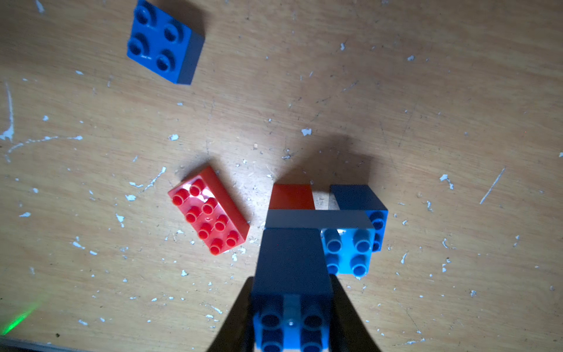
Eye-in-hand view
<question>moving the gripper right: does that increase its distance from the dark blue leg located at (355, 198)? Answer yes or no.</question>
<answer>no</answer>
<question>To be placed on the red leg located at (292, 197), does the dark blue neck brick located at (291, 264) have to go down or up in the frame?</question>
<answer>up</answer>
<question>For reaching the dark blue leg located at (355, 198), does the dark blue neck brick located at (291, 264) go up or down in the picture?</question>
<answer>up</answer>
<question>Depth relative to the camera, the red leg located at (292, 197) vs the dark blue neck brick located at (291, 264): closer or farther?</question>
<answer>farther</answer>
